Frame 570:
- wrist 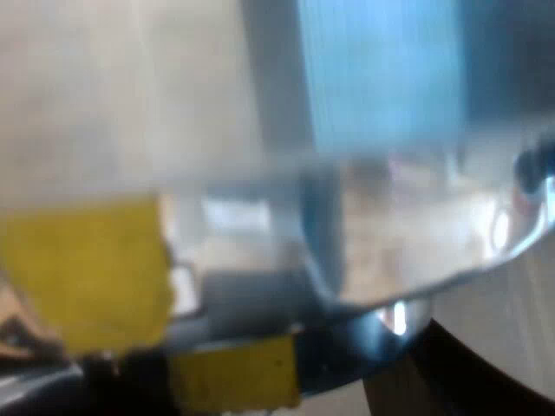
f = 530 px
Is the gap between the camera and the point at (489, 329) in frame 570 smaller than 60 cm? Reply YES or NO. YES
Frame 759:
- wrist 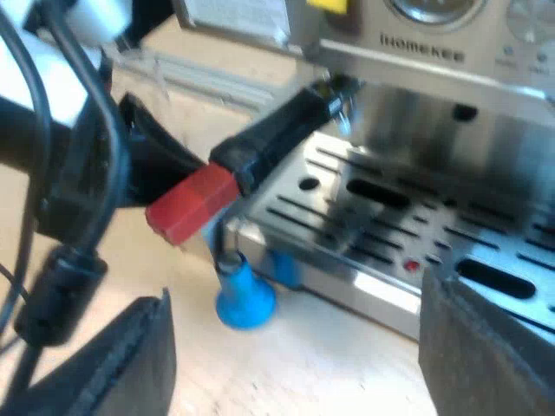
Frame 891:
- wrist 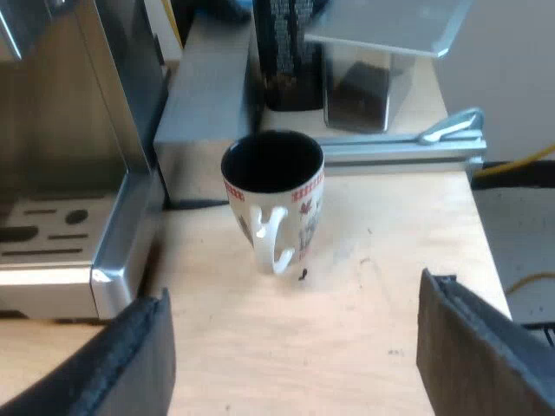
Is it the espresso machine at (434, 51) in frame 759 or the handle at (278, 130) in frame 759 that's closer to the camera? Of the espresso machine at (434, 51) in frame 759 and the handle at (278, 130) in frame 759, the camera is closer to the espresso machine.
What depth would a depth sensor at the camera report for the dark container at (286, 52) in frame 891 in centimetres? From where the picture was taken, the dark container at (286, 52) in frame 891 is about 59.0 cm away.
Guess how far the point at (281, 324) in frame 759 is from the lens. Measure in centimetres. From the lens, the point at (281, 324) in frame 759 is about 43.5 cm away.
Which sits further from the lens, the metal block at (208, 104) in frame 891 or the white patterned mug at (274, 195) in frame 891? Looking at the white patterned mug at (274, 195) in frame 891 and the metal block at (208, 104) in frame 891, the one further back is the metal block.
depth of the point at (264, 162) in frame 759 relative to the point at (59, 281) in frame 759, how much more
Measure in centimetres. Depth-wise, the point at (264, 162) in frame 759 exceeds the point at (59, 281) in frame 759 by 9.6 cm.
